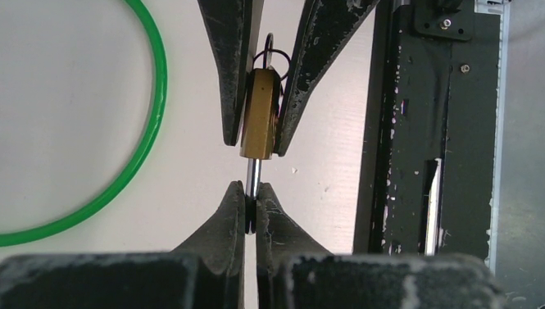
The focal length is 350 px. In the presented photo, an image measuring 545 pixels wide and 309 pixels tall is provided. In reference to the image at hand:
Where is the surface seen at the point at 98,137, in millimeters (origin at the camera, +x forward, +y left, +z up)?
(343, 174, 17)

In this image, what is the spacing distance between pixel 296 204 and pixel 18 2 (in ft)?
1.148

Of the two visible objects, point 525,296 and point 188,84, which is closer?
point 188,84

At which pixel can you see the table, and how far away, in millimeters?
(29, 154), 333 millimeters

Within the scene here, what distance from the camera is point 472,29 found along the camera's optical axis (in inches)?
15.70

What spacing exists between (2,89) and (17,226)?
13.6 centimetres

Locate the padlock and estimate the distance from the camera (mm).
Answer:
(261, 113), 124 mm

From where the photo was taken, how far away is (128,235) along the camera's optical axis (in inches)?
13.51

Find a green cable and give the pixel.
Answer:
(161, 88)

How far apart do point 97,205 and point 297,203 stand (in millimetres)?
198

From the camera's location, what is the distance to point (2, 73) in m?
0.333

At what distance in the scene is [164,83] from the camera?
1.144ft

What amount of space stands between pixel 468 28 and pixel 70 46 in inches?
16.83

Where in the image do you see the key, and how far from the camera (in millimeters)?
(254,172), 130 millimeters

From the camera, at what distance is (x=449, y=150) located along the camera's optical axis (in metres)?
0.390

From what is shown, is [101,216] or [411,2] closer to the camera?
[101,216]

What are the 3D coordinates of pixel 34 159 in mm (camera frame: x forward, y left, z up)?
(333, 234, -5)

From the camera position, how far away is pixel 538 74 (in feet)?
1.358

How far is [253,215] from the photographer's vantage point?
104mm

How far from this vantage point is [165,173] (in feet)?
1.152

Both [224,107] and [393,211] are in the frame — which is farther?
[393,211]
